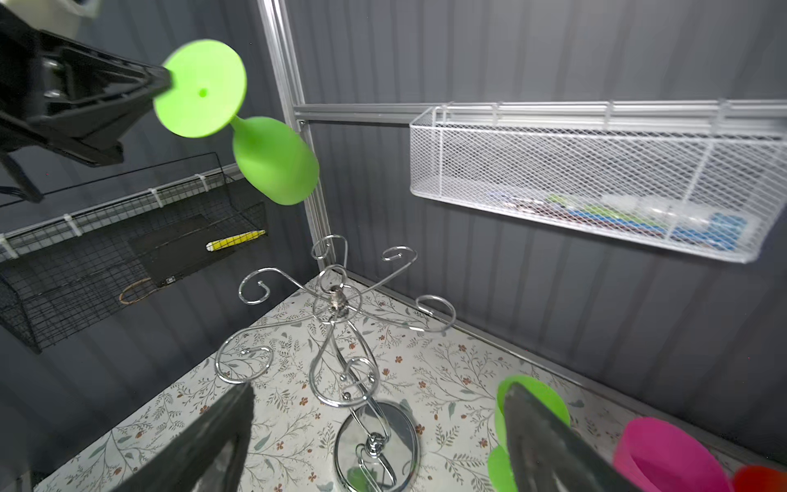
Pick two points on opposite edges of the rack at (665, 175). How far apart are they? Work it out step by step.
Physical size ~ 16.7 cm
Edge pixels: (598, 103), (598, 234)
Apparent size = 234 - 103 = 131 px
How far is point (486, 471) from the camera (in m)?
0.437
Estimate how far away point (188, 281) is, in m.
0.649
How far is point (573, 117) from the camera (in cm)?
37.8
